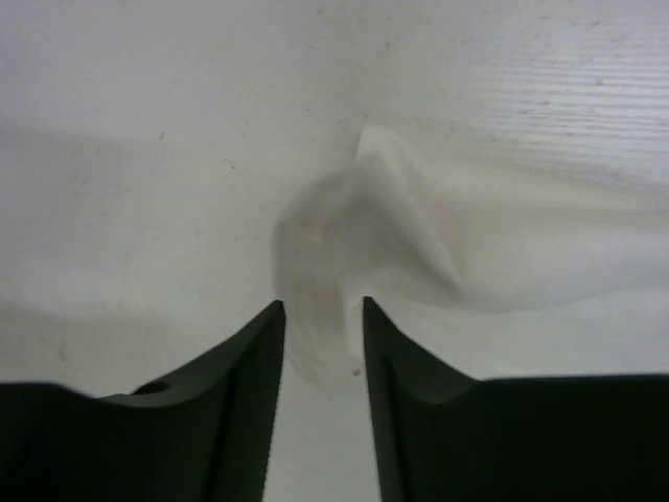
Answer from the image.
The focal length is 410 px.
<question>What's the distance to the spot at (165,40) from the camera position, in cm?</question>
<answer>That's 24.7 centimeters.</answer>
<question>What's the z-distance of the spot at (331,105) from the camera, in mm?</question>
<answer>221 millimeters.</answer>
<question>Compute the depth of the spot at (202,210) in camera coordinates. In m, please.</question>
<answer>0.262 meters, roughly.</answer>
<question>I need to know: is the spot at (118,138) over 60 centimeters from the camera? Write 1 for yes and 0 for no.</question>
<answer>0</answer>
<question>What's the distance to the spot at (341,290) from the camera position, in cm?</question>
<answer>It's roughly 24.0 centimeters from the lens.</answer>
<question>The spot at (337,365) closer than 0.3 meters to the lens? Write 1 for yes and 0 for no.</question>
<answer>1</answer>
